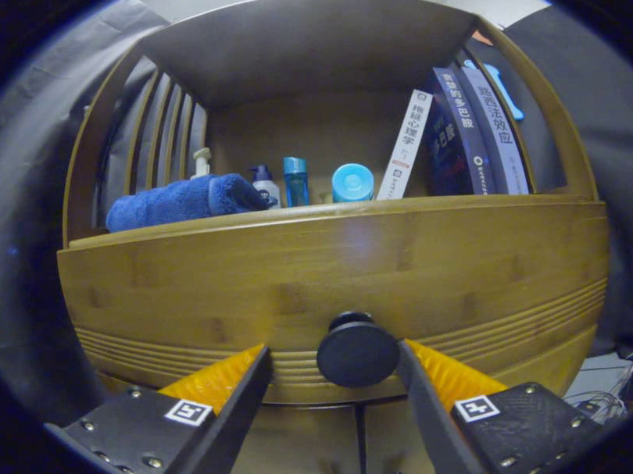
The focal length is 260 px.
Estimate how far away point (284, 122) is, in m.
0.496
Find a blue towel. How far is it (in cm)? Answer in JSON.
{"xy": [207, 196], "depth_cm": 20.1}
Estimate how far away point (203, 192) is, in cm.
20.1
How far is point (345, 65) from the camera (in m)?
0.378
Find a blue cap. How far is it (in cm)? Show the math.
Pixel: (352, 183)
Edges: (332, 183), (374, 181)
Apparent span = √((374 - 332)² + (183 - 181)²) = 42 px
Real span ≈ 2.9 cm
Depth = focal length · real span / apparent span = 260 · 2.9 / 42 = 18.0 cm
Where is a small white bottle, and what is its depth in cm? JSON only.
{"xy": [262, 183], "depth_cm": 43.1}
